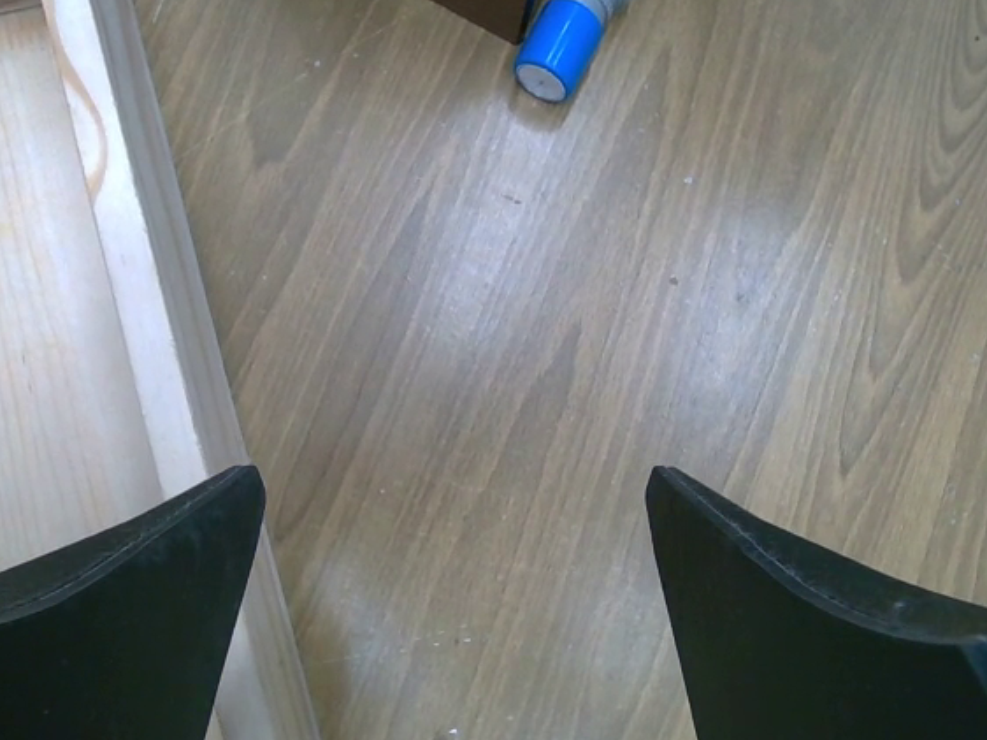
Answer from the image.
In the real world, how wide is the blue cap?
A: 2.8 centimeters
B: 4.8 centimeters
C: 14.6 centimeters
D: 8.4 centimeters
A

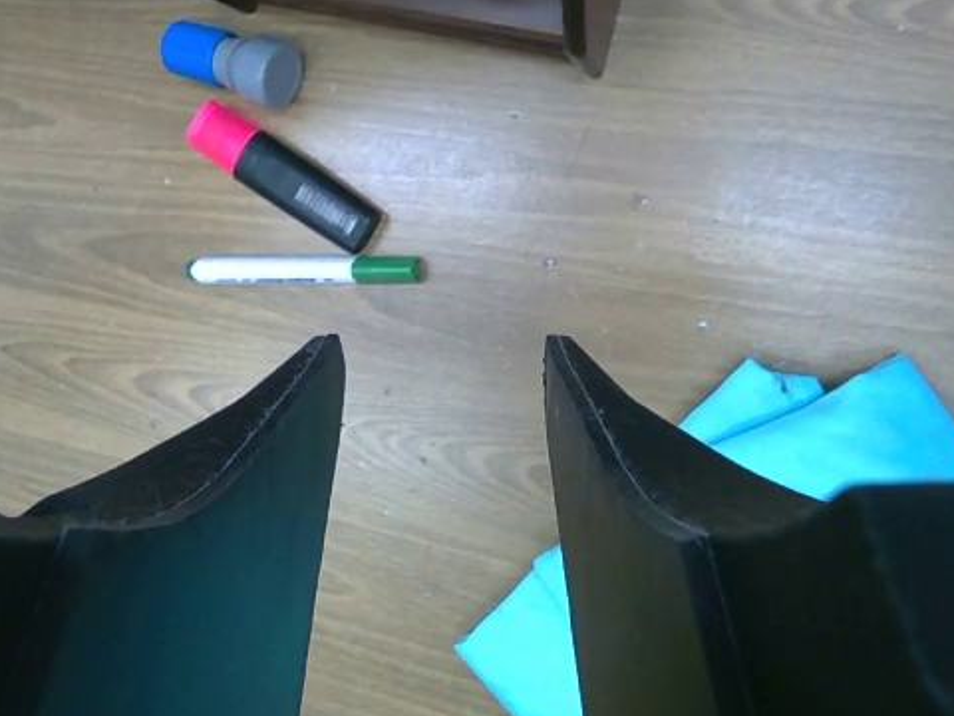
In the real world, how wide is the pink-capped black marker? Answer in centimeters.
2.5 centimeters

